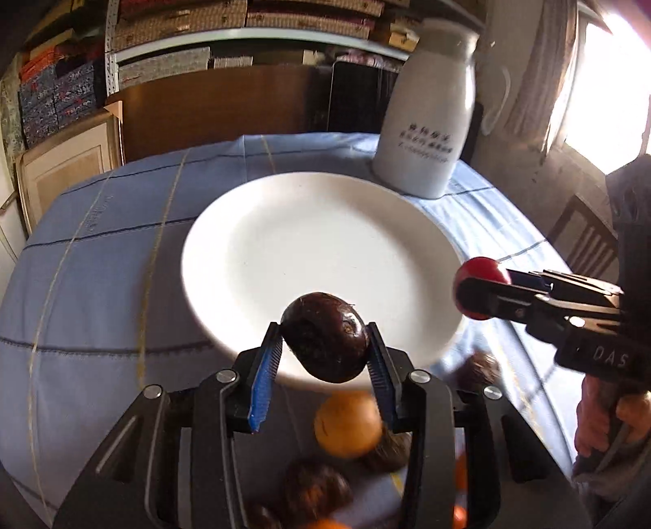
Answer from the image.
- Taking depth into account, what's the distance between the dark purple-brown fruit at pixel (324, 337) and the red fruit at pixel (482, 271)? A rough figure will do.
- 10 cm.
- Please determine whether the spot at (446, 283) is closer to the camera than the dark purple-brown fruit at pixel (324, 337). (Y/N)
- N.
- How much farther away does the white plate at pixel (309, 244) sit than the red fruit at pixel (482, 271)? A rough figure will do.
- 13 cm.
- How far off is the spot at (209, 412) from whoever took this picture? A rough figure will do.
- 6 cm.
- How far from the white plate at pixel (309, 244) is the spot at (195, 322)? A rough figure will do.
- 13 cm.
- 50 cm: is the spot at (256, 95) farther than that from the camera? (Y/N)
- Y.
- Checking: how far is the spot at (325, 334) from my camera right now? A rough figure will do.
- 10 cm.
